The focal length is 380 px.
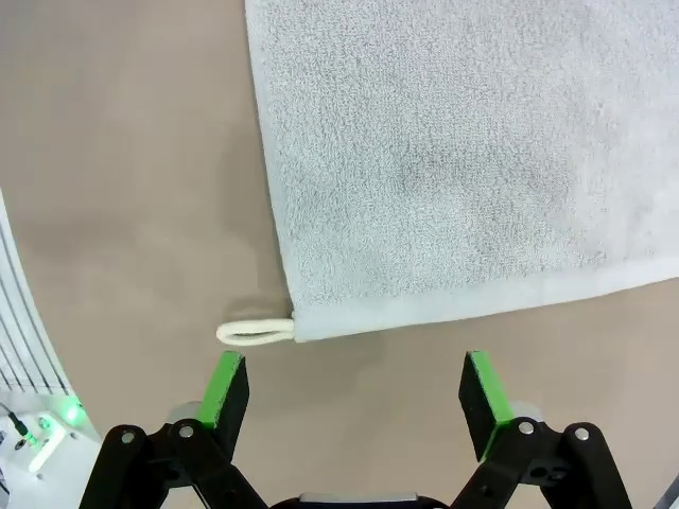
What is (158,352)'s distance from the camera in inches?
7.14

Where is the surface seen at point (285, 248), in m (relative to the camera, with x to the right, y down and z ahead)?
(-0.024, -0.006, 0.165)

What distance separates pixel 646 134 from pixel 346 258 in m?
0.17

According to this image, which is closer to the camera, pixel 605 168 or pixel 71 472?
pixel 605 168

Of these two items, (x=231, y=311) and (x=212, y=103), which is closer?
(x=212, y=103)

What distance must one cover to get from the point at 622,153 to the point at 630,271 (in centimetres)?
7.0

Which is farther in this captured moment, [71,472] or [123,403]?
[71,472]

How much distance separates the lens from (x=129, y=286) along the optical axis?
0.17m

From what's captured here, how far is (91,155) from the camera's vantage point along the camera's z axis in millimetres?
144

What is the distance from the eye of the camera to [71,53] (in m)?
0.12

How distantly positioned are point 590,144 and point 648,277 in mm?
97

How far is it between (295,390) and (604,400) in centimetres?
21.2

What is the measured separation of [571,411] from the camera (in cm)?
21.4

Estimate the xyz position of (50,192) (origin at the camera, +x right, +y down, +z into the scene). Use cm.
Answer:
(-14.2, -3.4, 14.8)

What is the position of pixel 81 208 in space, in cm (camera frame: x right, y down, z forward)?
(-12.3, -2.6, 15.2)

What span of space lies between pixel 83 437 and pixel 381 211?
1.497ft

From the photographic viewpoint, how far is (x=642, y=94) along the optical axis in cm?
14.2

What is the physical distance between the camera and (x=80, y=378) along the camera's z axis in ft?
0.61

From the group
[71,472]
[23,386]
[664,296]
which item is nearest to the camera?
[664,296]

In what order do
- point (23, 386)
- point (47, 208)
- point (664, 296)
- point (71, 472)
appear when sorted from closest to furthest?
point (47, 208), point (664, 296), point (71, 472), point (23, 386)

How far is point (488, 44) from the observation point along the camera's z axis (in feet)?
0.45

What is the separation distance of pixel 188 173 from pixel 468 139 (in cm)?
11.9

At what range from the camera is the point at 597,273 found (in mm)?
177
